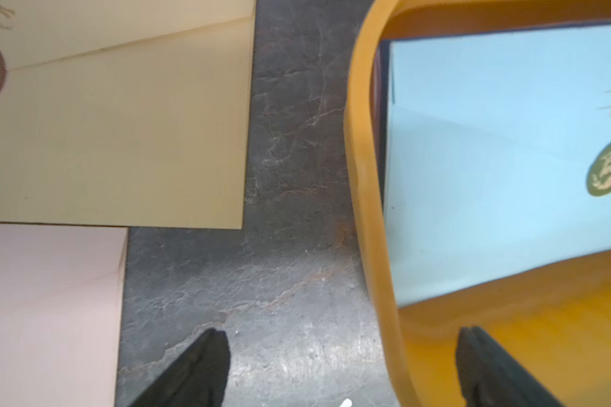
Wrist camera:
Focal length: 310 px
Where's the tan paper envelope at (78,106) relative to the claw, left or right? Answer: left
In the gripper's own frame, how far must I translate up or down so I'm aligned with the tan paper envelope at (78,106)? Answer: up: 5.1cm
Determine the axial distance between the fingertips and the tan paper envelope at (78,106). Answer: 6.3cm
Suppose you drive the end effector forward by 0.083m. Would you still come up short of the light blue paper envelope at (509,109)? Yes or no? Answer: no
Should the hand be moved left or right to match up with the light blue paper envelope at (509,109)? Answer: right
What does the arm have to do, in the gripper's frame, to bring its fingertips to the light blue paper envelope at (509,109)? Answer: right: 6.4cm / up: 5.4cm / forward: 5.0cm
